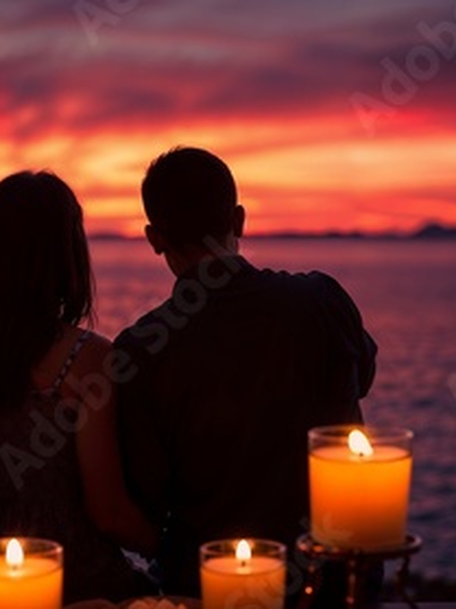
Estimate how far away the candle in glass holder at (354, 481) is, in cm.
185.0
